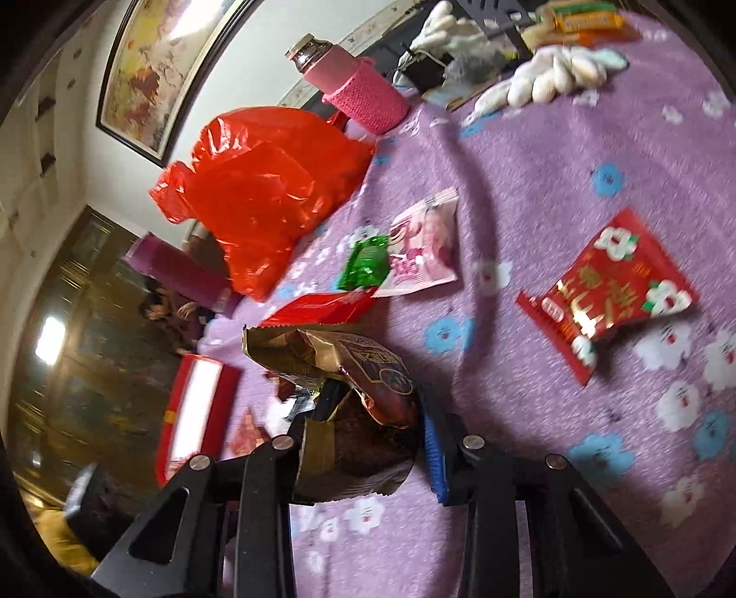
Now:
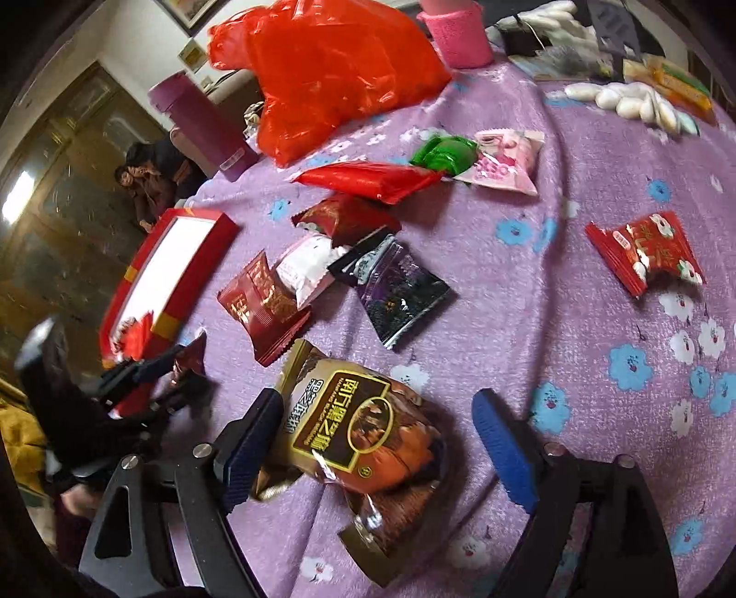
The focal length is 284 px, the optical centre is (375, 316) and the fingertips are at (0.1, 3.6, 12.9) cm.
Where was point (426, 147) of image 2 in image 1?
[349, 264]
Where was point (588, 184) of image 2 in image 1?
[519, 226]
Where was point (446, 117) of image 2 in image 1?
[371, 207]
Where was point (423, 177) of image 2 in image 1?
[351, 304]
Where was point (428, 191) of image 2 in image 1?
[365, 311]
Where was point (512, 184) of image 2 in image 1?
[427, 279]
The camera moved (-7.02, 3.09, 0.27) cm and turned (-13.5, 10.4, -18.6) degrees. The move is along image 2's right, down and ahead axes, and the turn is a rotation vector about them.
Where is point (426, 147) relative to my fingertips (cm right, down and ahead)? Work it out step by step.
Same point in image 1: (349, 264)
Lens distortion: too large to triangulate
Estimated depth ~ 18.0 cm
Right of the camera ~ 3.8 cm
Down from the camera ~ -12.4 cm
Offset = (right, down, depth) - fingertips = (3.8, -12.4, 18.0) - (0.1, 3.6, 12.9) = (3.7, -16.0, 5.1) cm
Between the fingers? no
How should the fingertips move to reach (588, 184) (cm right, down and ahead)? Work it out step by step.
Same point in image 1: (519, 226)
Lens distortion: too large to triangulate
Estimated depth ~ 13.2 cm
Right of the camera ~ 14.1 cm
Down from the camera ~ -8.7 cm
Offset = (right, down, depth) - fingertips = (14.1, -8.7, 13.2) - (0.1, 3.6, 12.9) = (14.0, -12.3, 0.3) cm
Between the fingers? no
